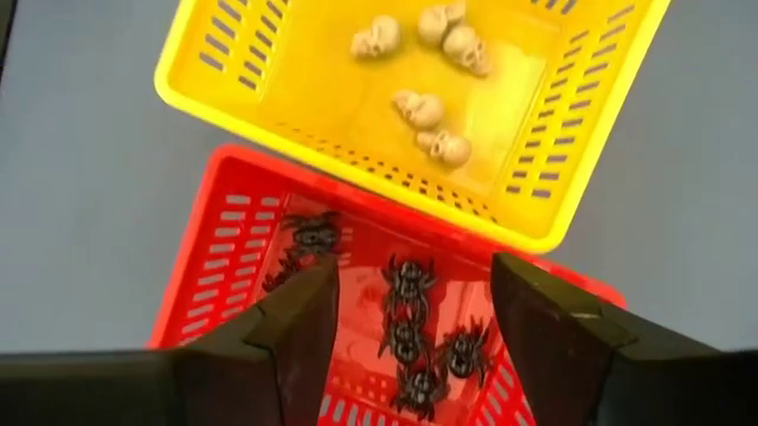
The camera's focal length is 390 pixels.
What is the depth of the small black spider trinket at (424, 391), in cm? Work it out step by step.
Physical span ≈ 2.3 cm
Opposite edges: (398, 379), (441, 399)
Span in pixels = √((441 - 398)² + (399 - 379)²) = 47 px
Distance from the camera = focal length · physical span / span in pixels = 390 · 2.3 / 47 = 19.1 cm
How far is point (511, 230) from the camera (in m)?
0.132
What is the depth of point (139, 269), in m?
0.204
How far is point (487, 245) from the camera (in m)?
0.132
